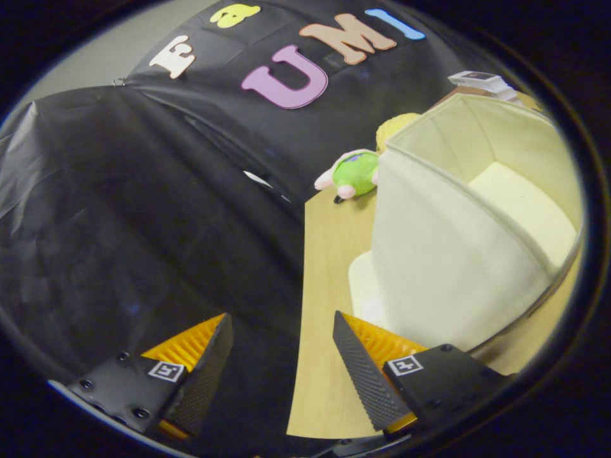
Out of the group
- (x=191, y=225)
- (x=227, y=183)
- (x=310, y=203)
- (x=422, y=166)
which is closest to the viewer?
(x=422, y=166)

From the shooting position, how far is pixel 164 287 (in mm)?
383

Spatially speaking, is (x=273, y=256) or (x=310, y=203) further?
(x=310, y=203)

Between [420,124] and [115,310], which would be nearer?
[420,124]

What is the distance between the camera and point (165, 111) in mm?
583

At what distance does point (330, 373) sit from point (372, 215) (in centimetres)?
37.5

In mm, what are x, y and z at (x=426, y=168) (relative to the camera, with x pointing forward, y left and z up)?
(162, -113, 64)

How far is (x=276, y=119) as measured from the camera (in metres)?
0.732

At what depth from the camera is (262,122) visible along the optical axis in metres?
0.734

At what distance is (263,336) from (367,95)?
104.2 cm

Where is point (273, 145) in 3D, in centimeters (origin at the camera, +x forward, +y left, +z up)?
(79.9, 12.6, 39.8)

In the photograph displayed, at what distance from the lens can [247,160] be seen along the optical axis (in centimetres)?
80.0

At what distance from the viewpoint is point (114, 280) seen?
29.4 centimetres

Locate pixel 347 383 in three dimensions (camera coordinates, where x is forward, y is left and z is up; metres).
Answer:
(0.198, -0.064, -0.233)

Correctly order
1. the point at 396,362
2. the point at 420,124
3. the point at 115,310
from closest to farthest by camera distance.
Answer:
the point at 396,362 → the point at 420,124 → the point at 115,310

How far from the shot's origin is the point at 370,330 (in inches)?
4.37

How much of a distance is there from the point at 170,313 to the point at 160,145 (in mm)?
606

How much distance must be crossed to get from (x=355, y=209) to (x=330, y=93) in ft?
1.878

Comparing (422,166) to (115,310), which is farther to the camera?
(115,310)

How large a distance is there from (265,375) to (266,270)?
0.371 metres

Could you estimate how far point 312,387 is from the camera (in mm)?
222

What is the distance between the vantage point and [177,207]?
509mm

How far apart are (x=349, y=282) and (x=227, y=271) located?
13.47 inches
